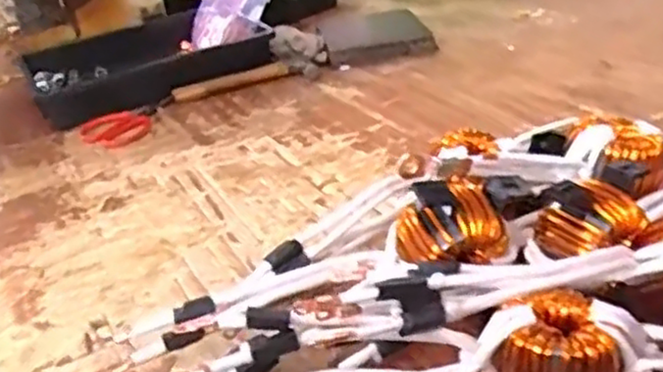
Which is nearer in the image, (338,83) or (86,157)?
(86,157)

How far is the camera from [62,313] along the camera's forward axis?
0.61m

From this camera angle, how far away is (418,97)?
3.093 ft

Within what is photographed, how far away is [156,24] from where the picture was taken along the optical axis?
48.52 inches

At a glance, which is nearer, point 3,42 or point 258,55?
point 258,55

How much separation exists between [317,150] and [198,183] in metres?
0.14

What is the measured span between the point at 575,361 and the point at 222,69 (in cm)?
73.4

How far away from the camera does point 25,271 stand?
684mm

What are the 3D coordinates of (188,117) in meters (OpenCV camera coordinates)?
(-0.198, -0.094, 0.973)

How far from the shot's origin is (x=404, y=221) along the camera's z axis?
0.59 m

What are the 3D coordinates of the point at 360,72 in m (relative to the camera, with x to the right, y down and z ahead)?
(0.040, -0.163, 1.039)

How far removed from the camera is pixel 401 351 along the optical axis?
0.52 meters

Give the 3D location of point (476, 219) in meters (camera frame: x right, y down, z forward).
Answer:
(0.109, 0.026, 0.551)

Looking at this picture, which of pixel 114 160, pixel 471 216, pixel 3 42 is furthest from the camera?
pixel 3 42

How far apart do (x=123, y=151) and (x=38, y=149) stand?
13.4 cm

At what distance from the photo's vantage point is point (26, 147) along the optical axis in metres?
0.95

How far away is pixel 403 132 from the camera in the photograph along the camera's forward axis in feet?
2.86

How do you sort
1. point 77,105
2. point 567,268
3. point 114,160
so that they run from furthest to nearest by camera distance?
point 77,105 > point 114,160 > point 567,268

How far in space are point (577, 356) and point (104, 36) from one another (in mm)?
991

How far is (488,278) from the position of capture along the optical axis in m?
0.47

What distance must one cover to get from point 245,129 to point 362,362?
48.3 cm

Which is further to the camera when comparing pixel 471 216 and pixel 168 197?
pixel 168 197

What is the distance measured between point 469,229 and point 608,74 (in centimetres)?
50.3
